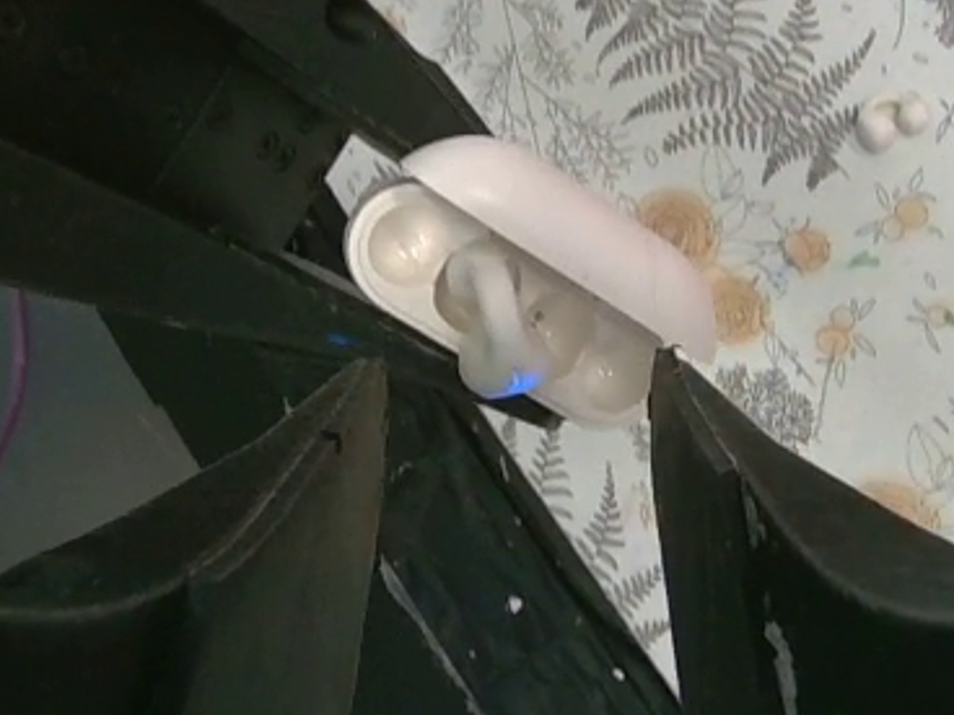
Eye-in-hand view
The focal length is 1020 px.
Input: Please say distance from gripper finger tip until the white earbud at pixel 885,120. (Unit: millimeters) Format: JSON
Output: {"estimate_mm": 307}
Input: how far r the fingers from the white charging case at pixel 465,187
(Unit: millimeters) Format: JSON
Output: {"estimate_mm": 35}
